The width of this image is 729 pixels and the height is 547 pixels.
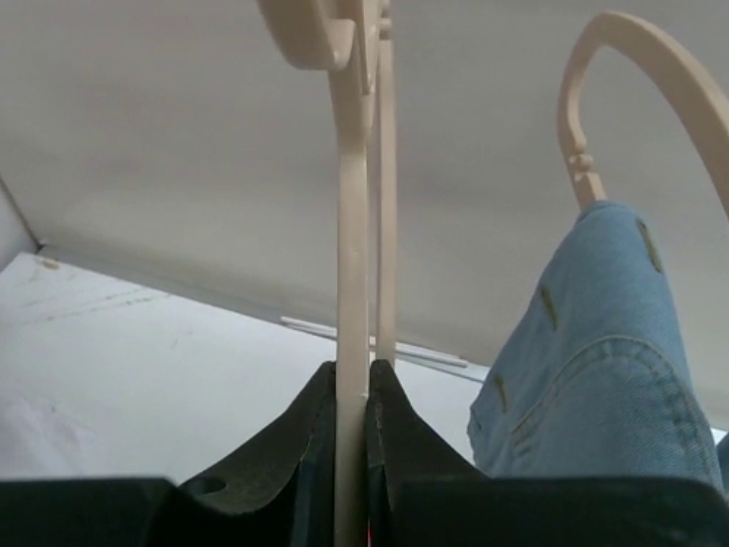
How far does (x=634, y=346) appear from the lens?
9.01 inches

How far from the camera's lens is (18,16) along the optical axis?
565mm

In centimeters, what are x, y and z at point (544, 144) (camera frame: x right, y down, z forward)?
(14.4, -10.2, 46.1)

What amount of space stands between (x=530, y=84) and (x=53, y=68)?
0.473 meters

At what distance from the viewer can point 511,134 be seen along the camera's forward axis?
18.34 inches

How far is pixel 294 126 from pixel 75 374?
0.406 m

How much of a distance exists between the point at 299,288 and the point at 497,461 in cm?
44.0

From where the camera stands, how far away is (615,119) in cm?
42.3

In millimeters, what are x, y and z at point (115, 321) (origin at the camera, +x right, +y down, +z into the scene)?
(-316, 62, 739)

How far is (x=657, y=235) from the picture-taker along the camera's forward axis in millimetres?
482

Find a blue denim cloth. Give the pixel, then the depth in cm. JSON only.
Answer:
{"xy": [596, 368], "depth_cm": 23.7}

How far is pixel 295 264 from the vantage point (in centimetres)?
69.5

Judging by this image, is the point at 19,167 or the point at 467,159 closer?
the point at 467,159

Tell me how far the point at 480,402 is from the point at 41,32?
53.5cm

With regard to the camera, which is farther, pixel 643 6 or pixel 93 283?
pixel 93 283

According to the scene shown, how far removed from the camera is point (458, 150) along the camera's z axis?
1.620ft

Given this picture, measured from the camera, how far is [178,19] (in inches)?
19.76

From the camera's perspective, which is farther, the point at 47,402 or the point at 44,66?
the point at 47,402
